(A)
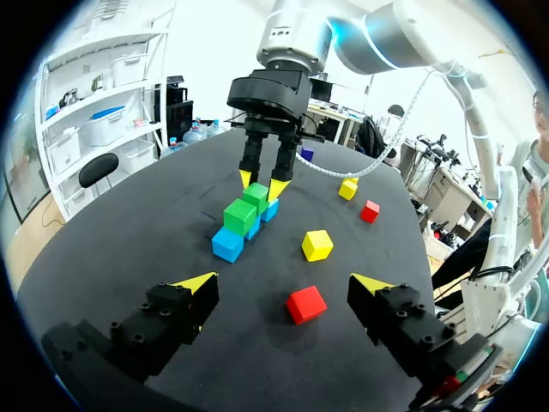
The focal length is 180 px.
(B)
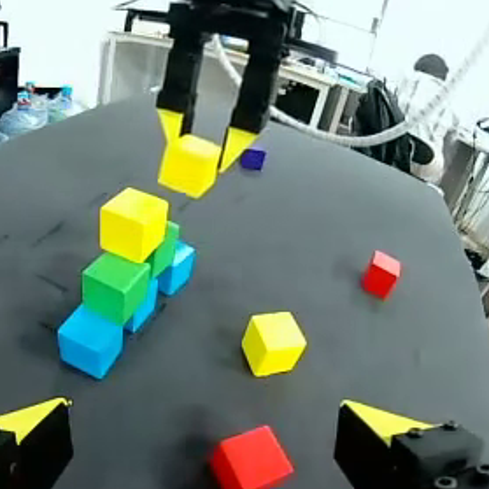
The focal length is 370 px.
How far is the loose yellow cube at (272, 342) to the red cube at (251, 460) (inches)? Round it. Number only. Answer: 3
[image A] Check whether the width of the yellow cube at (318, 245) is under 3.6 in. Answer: yes
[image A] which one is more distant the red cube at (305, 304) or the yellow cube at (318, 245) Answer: yellow cube
